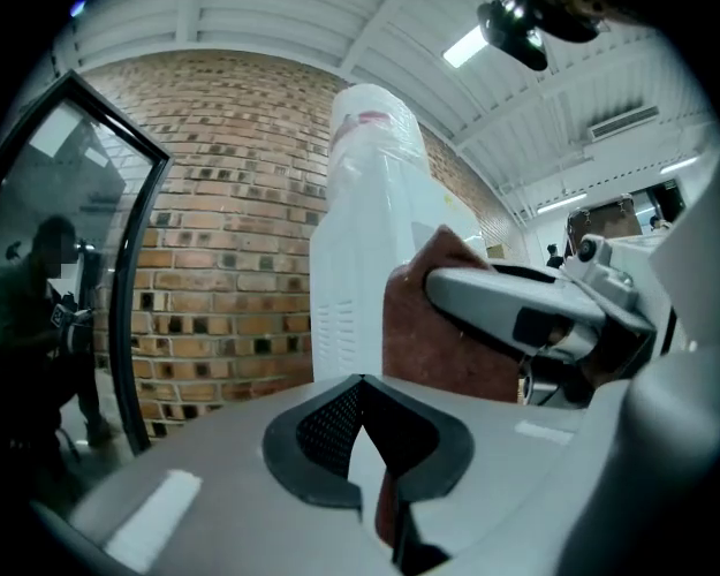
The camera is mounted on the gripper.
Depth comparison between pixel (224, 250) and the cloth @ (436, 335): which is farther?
pixel (224, 250)
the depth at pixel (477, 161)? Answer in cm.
203.8 cm
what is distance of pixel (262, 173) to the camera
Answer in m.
0.499 m
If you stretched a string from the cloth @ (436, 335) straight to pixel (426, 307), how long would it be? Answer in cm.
2.0 cm
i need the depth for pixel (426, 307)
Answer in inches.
4.3 in
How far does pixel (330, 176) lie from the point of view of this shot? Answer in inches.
15.5 in
